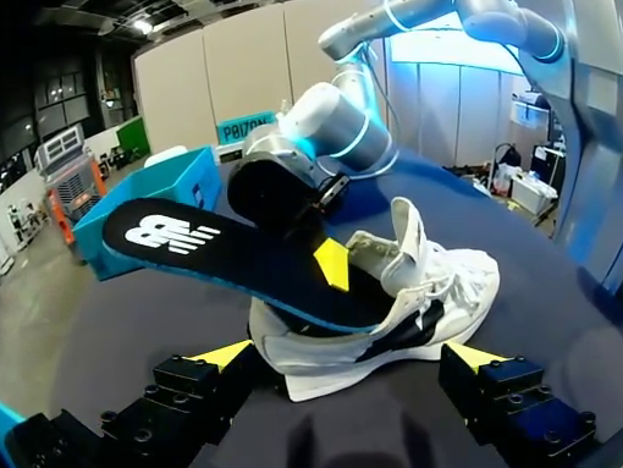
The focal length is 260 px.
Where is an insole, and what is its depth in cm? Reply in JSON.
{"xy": [171, 236], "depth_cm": 10.9}
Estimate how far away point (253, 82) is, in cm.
183.0
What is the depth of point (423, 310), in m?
0.22
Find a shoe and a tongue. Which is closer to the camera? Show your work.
Shoe: pixel (445, 290), depth ≈ 22.7 cm
Tongue: pixel (404, 273), depth ≈ 19.4 cm
Comparison: 19.4 < 22.7
Closer: tongue
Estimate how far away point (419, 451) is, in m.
0.17
